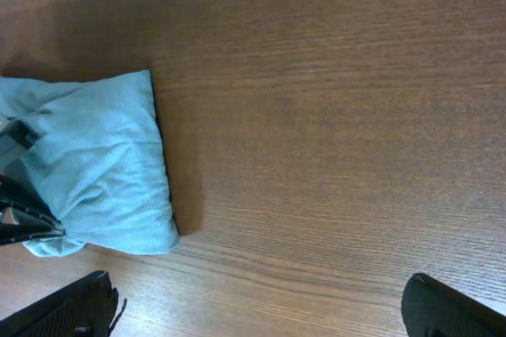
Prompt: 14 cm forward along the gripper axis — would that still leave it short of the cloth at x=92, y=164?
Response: yes

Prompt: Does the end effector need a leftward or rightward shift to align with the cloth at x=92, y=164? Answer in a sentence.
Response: From the hand's current position, the cloth at x=92, y=164 is to the left.

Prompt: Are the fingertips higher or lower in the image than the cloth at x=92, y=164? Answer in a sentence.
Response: The fingertips are lower in the image.

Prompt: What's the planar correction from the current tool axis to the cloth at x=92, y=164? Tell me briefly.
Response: Move 15.3 cm left and 4.0 cm down.

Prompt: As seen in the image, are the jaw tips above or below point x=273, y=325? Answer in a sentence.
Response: The jaw tips appear above point x=273, y=325 in the image.

